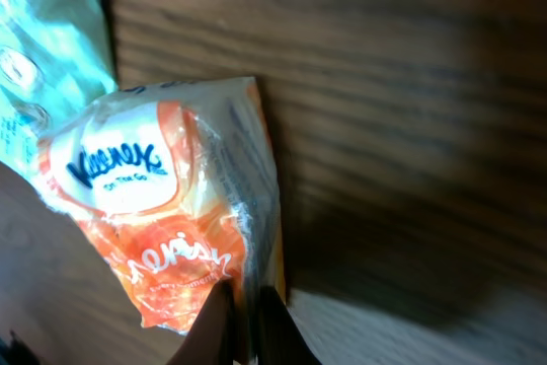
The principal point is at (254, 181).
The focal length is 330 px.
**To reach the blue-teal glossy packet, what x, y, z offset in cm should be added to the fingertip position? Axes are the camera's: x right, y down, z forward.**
(-6.9, -7.0, 0.3)

